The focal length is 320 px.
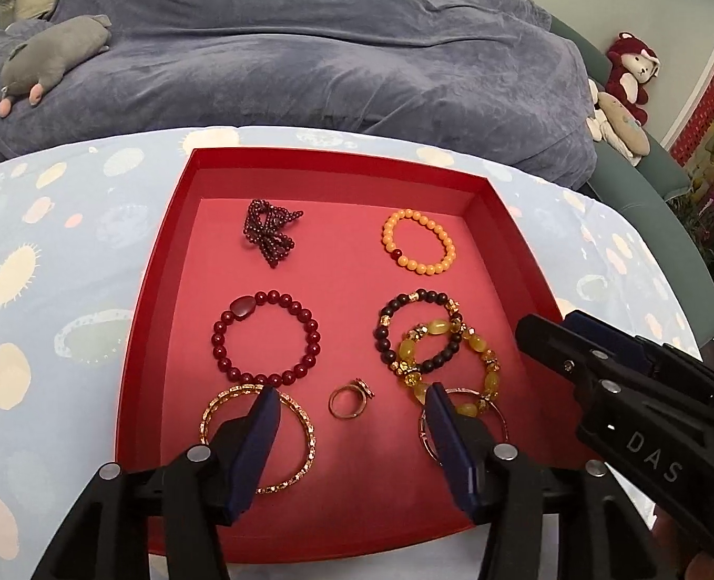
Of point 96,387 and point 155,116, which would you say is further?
point 155,116

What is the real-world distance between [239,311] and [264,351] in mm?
28

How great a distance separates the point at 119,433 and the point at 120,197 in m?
0.221

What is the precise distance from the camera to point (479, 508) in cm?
6.1

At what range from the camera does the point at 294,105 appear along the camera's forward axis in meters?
0.642

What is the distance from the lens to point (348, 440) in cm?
15.8

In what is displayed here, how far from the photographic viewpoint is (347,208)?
10.29 inches

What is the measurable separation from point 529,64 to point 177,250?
1.327 metres

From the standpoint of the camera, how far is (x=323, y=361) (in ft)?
0.597

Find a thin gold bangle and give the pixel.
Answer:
(310, 441)

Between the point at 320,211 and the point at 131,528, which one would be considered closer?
the point at 131,528

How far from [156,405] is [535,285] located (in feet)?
0.808

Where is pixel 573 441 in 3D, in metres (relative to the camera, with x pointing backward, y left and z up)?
(-0.155, -0.139, -0.094)

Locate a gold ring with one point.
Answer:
(349, 400)

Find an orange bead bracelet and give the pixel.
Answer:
(419,242)

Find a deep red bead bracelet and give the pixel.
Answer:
(266, 339)

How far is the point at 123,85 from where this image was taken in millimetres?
494

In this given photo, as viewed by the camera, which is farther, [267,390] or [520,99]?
[520,99]

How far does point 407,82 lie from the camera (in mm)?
696

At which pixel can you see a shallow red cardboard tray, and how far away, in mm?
[156,300], 145 mm

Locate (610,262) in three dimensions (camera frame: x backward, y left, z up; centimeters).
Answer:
(-35.2, -35.7, 4.4)

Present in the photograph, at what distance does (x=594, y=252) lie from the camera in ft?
1.139
